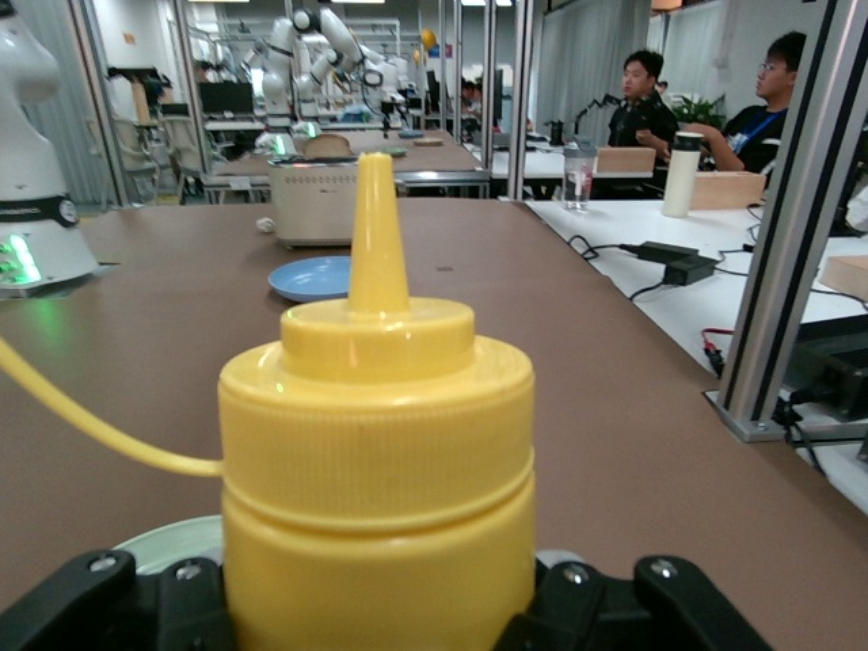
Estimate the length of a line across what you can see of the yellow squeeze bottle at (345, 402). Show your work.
Physical span ≈ 5.1 cm
Edge pixels: (220, 404), (532, 400)
Span in the image = √((532 − 220)² + (404 − 400)²) = 312 px
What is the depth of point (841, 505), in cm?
42.6
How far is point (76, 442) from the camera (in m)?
0.503
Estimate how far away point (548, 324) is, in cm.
75.2
